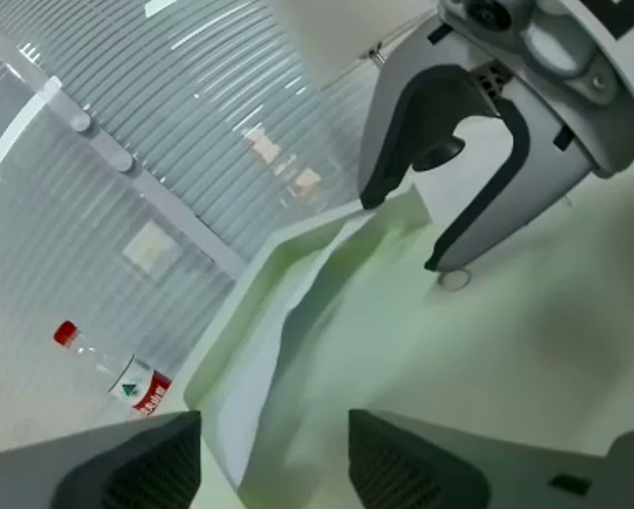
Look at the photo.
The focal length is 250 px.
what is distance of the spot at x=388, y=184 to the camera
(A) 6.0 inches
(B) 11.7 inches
A
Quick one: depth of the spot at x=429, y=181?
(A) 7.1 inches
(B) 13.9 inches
B
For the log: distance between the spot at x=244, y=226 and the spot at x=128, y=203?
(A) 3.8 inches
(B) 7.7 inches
B
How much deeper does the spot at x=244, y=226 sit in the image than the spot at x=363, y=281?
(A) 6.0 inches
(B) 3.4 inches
A
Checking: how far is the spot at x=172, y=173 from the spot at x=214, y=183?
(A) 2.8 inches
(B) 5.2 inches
A
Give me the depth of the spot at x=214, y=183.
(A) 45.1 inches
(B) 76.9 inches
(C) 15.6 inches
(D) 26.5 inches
C
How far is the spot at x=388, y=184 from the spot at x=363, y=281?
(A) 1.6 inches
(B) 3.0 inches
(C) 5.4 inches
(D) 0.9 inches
C
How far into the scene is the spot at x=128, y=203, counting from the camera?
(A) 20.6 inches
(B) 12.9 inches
B
